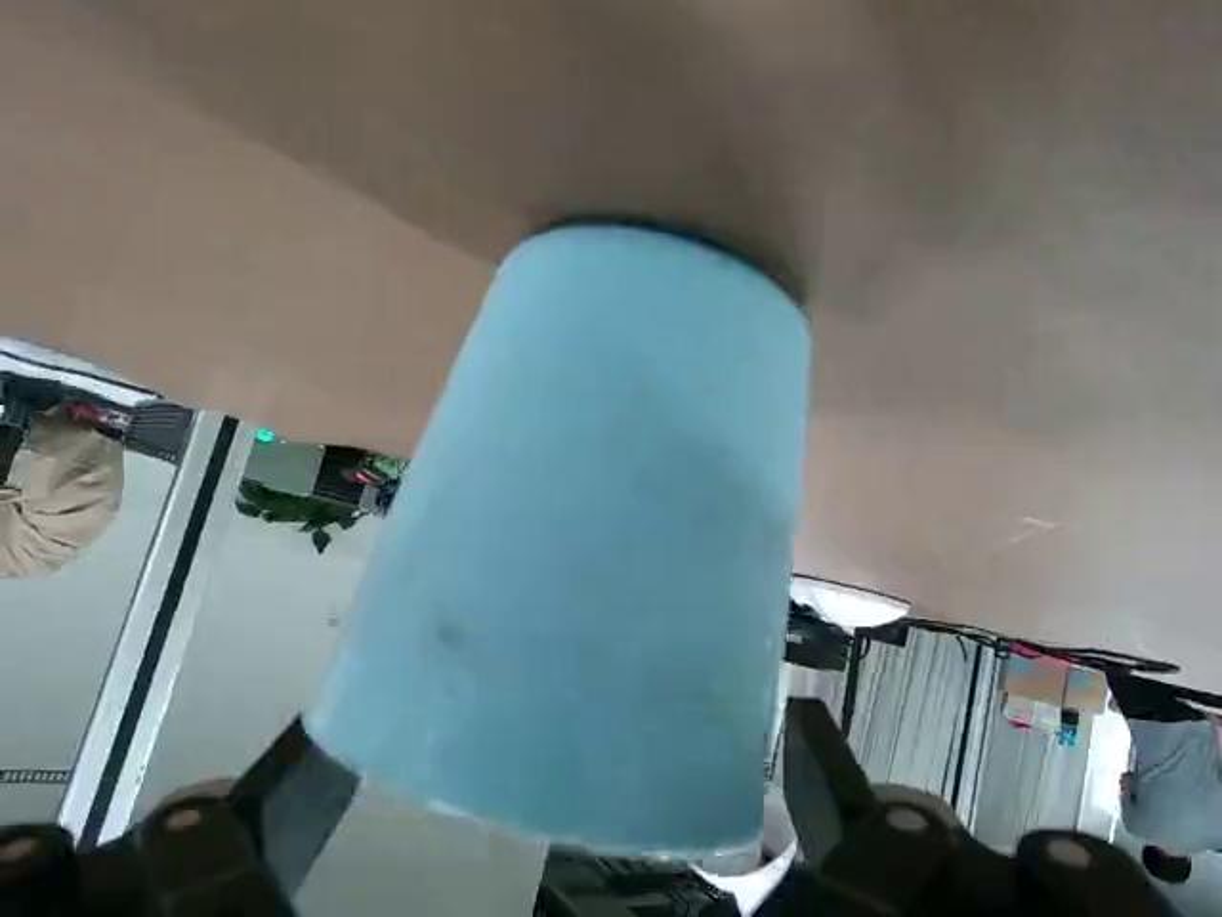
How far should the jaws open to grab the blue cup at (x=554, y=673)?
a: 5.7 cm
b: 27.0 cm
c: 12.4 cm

a

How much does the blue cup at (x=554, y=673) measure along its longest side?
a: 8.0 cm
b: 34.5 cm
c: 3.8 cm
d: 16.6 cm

a

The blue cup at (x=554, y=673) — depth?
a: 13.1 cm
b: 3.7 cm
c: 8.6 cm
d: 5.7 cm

c

